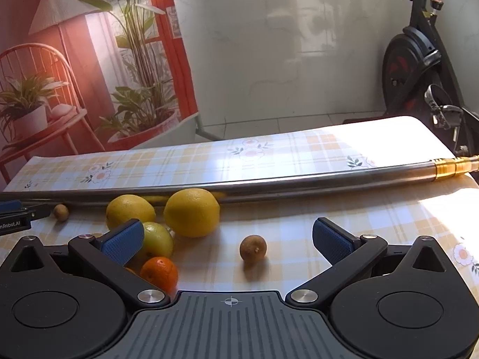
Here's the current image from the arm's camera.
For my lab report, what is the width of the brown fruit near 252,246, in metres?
0.026 metres
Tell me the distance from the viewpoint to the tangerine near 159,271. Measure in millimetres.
222 millimetres
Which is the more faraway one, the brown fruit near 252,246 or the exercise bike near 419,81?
the exercise bike
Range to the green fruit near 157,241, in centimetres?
25.0 centimetres
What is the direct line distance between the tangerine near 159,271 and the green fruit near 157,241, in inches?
1.4 inches
